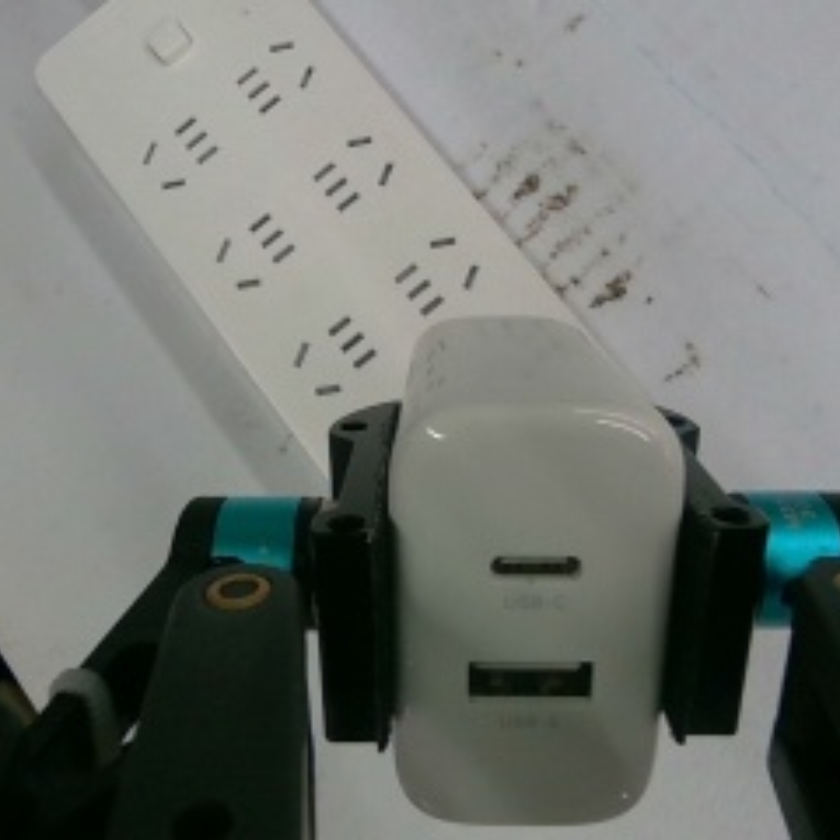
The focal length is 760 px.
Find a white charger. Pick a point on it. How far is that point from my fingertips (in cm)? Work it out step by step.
Where the fingertips would meet: pixel (486, 463), depth ≈ 11.2 cm
White charger: pixel (537, 456), depth ≈ 7.6 cm
Forward = object depth - fingertip depth = 7.6 - 11.2 = -3.6 cm
Right of the fingertips ≈ 0.2 cm
Down from the fingertips ≈ -0.3 cm
Total distance = sqrt(forward^2 + right^2 + down^2) = sqrt((-3.6)^2 + 0.2^2 + (-0.3)^2) = 3.6 cm
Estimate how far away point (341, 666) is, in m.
0.080
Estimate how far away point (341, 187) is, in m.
0.232
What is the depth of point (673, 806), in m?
0.227
